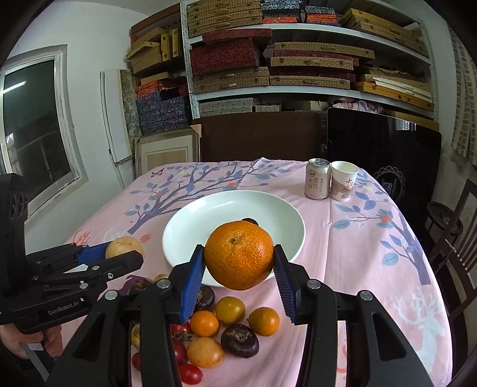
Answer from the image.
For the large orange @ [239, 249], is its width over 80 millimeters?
no
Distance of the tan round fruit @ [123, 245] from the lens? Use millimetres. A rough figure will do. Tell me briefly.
About 143 millimeters from the camera.
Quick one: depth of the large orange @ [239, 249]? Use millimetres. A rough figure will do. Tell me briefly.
About 103 millimeters from the camera.
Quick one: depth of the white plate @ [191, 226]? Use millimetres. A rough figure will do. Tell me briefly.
Approximately 370 millimeters.
